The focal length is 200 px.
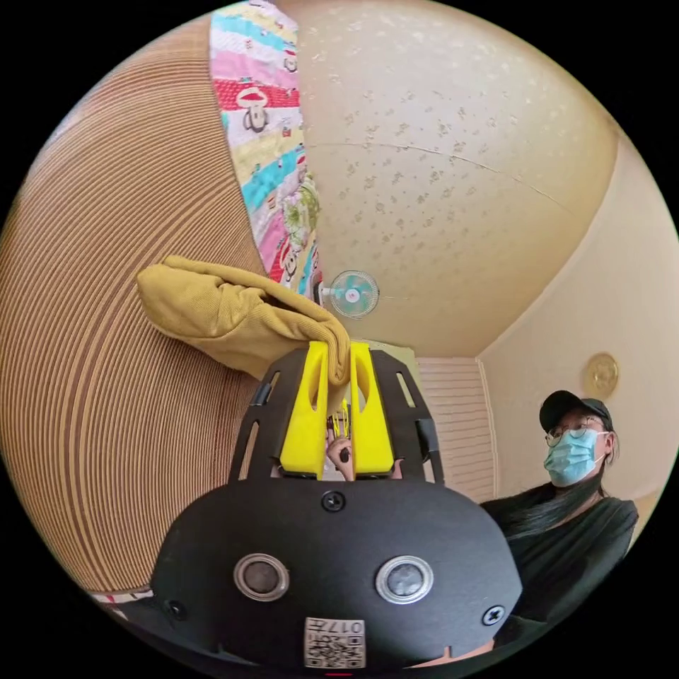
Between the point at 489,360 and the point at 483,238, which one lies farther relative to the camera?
the point at 489,360

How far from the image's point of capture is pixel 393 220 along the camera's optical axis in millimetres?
1257

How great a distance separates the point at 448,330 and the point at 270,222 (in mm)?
2580

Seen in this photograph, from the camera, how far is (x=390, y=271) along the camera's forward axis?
1701mm

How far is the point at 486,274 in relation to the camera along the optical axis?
162.3cm

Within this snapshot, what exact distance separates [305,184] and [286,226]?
352mm

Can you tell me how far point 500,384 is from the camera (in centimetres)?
266.9

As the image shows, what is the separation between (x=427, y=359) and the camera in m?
3.287

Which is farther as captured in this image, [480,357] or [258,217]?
[480,357]

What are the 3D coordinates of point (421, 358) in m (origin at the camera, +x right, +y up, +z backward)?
(1.367, -0.199, -3.290)

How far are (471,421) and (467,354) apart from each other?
3.929ft

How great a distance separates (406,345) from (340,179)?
2.400 m

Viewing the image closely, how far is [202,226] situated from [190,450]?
1.609 ft

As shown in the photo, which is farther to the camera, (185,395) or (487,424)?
(487,424)

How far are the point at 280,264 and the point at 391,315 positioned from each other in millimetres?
1685

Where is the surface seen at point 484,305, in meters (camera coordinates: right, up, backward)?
(1.731, 0.506, -2.035)

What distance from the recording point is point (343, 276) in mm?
1510

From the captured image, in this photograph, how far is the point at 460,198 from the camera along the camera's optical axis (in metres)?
1.031

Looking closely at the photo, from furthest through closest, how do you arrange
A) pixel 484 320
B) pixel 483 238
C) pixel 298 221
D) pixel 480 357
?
1. pixel 480 357
2. pixel 484 320
3. pixel 483 238
4. pixel 298 221

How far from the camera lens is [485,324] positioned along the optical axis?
2378 mm

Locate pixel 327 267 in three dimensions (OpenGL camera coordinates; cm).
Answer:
(-14.2, 70.8, -168.6)

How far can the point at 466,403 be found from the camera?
9.634 feet

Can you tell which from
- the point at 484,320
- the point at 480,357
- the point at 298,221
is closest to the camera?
the point at 298,221
